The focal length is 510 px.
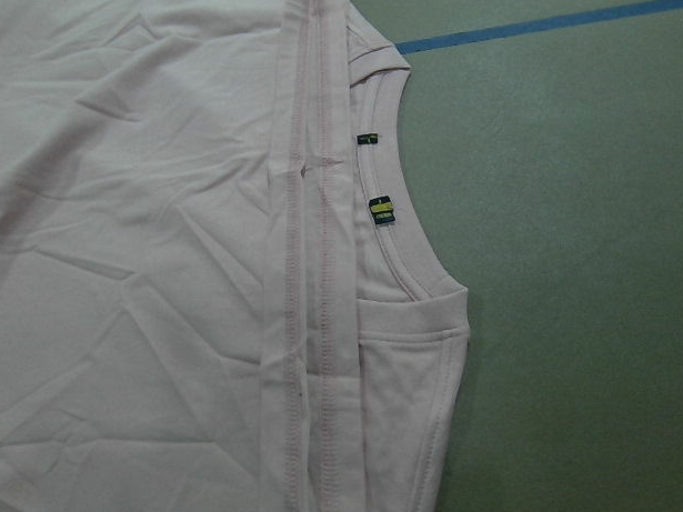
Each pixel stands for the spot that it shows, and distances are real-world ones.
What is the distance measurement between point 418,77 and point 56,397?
27.7 cm

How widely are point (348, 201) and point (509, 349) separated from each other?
11.7 cm

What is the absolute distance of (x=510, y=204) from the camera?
0.275 m

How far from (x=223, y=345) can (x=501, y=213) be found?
0.532ft

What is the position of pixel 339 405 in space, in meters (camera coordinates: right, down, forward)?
(-0.001, 0.071, 0.244)

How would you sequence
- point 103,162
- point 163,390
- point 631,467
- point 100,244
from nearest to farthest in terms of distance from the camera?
point 631,467 → point 163,390 → point 100,244 → point 103,162

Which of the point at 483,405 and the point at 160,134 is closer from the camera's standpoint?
the point at 483,405

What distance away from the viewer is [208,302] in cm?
27.9

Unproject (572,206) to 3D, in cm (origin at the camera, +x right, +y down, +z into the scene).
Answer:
(12.2, -2.6, 26.9)

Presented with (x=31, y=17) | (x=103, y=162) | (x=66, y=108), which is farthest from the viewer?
(x=31, y=17)

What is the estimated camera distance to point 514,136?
293 millimetres

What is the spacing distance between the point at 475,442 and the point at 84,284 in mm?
228

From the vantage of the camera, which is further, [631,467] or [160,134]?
[160,134]

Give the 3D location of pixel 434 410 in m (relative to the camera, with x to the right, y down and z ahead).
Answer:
(0.043, 0.071, 0.236)

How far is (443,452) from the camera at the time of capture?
0.749ft

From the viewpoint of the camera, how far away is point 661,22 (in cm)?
31.1

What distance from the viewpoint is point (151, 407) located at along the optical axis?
0.851 feet

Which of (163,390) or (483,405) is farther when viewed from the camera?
(163,390)

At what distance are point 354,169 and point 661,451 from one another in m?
0.204

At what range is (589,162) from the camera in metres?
0.279

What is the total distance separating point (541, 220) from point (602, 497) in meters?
0.132

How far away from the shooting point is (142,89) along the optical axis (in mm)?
356

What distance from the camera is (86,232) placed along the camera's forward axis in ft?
1.023
